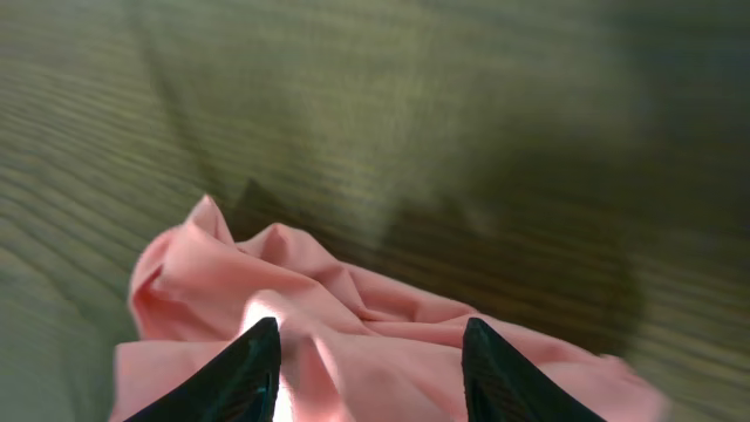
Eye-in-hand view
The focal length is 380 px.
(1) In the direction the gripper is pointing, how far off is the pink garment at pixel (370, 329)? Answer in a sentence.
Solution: In the gripper's forward direction, the gap from the tips to the pink garment at pixel (370, 329) measures 54 millimeters.
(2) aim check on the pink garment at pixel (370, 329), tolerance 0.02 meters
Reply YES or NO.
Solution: NO
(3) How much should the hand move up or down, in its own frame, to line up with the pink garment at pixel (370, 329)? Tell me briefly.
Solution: Go 42 millimeters down.
